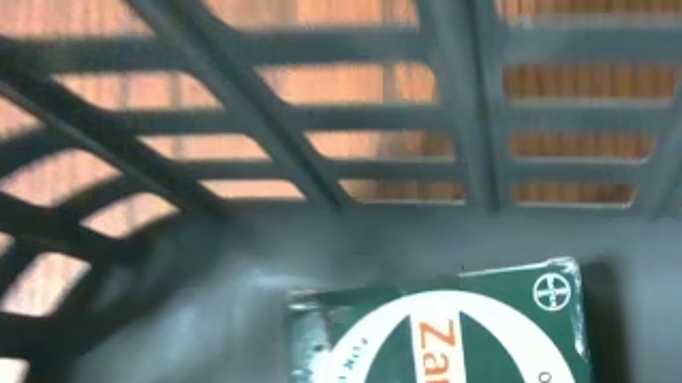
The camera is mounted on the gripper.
Could you tell me how far apart the point at (x=341, y=362) and the point at (x=332, y=116) really are?
~50 mm.
Could you tell me how far apart the point at (x=621, y=131) and the point at (x=182, y=50) really are?
~70 mm.
Could you tell me how far apart the point at (x=638, y=46) and the point at (x=488, y=195) really are?
~62 mm.
Quick one: the point at (x=341, y=362) or the point at (x=182, y=50), which is farther out from the camera?
The point at (x=341, y=362).
So how far away from us is the point at (x=488, y=195) in this picture?
~147 mm.
Camera distance of the point at (x=621, y=131)?
~115 mm.
Compare the point at (x=454, y=129) with the point at (x=638, y=46): which one is closer to the camera?
The point at (x=638, y=46).
Tell me the distance from the viewpoint to the point at (x=332, y=116).
~121 mm.
